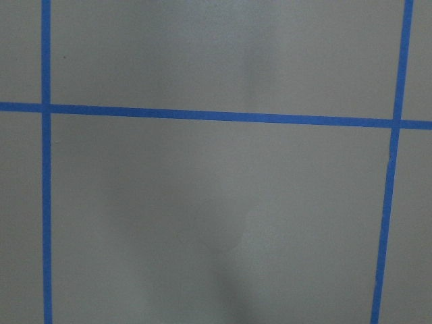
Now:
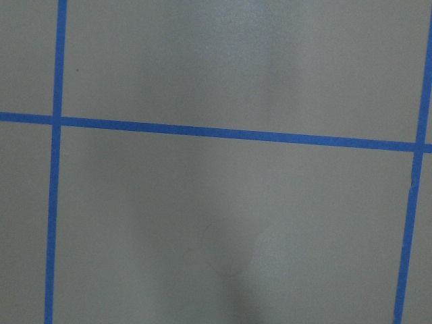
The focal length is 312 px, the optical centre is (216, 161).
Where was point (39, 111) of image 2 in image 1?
[27, 100]
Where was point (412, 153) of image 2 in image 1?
[389, 129]
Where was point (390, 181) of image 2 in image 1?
[370, 156]
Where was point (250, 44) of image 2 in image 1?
[235, 28]
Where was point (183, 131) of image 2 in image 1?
[173, 115]
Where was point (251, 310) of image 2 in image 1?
[244, 282]
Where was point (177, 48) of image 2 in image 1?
[164, 33]
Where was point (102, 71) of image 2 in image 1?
[90, 58]
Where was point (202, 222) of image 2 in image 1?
[194, 202]
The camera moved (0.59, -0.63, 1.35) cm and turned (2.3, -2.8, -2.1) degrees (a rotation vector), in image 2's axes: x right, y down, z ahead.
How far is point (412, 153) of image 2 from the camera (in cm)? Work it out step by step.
In image 1: (389, 129)
Lens distortion: small
Without the rotation = (389, 129) rotated by (-2.3, 2.8, 2.1) degrees = (410, 148)
Shift in y = 148 − 153 = -5 px, too small to triangulate
Depth ≈ 34.1 cm
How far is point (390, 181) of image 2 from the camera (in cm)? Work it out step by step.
In image 1: (370, 156)
Lens distortion: small
Without the rotation = (370, 156) rotated by (-2.3, 2.8, 2.1) degrees = (389, 175)
Shift in y = 175 − 181 = -6 px, too small to triangulate
Depth ≈ 34.4 cm
